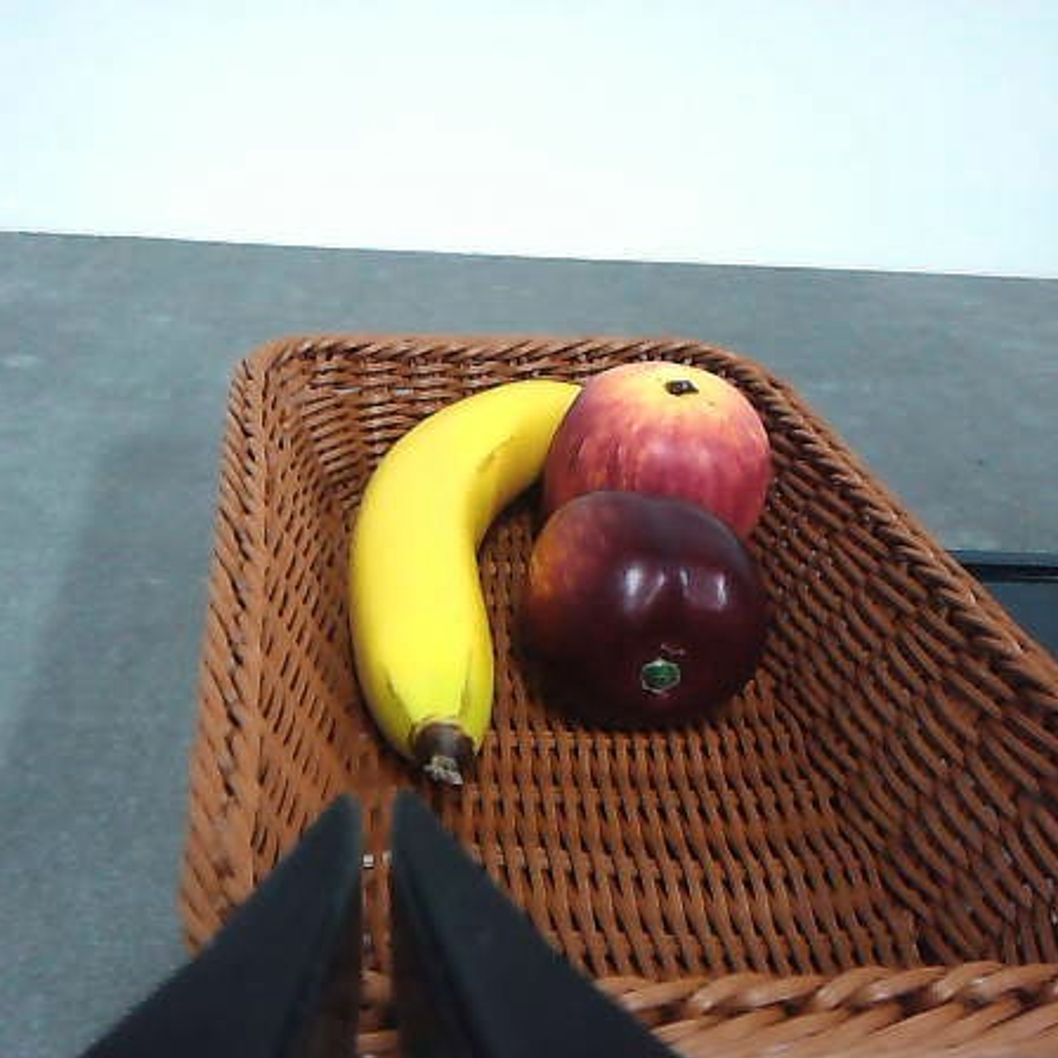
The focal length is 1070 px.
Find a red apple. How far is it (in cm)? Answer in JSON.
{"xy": [660, 435], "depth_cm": 31.8}
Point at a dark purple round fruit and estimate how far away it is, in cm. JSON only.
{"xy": [643, 608], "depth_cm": 27.0}
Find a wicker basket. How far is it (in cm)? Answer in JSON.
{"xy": [926, 780], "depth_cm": 25.8}
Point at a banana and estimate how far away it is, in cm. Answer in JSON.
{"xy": [430, 558], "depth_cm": 29.5}
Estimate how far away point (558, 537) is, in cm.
28.9
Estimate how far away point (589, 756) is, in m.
0.291
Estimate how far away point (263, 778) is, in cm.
21.5
